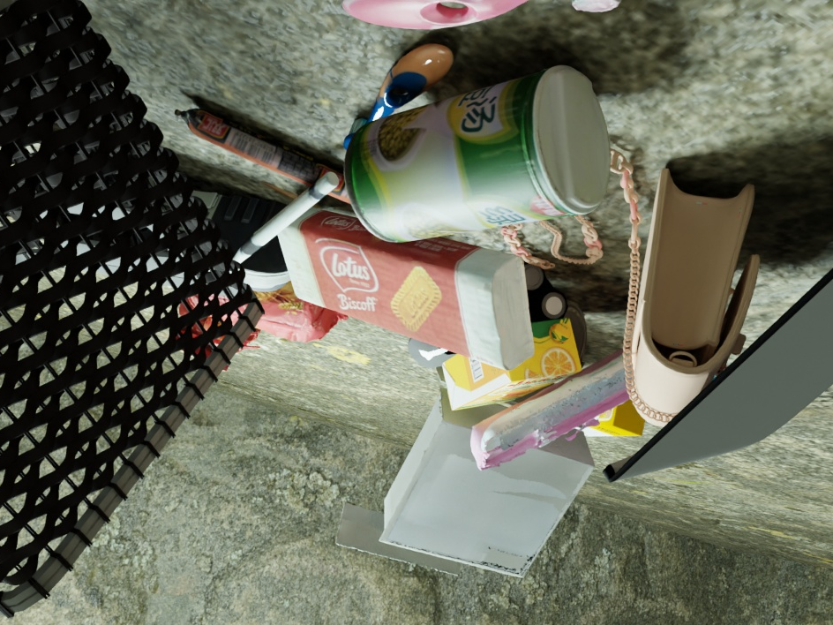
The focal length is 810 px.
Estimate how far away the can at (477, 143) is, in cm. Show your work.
Endpoints: (351, 203), (606, 129)
Real size ≈ 13.1 cm
Size in pixels = √((606 - 351)² + (203 - 129)²) = 266 px
Distance = focal length · real size / size in pixels = 810 · 13.1 / 266 = 39.9 cm
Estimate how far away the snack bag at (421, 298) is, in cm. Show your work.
Endpoints: (278, 238), (531, 324)
Real size ≈ 19.0 cm
Size in pixels = √((531 - 278)² + (324 - 238)²) = 267 px
Distance = focal length · real size / size in pixels = 810 · 19.0 / 267 = 57.6 cm
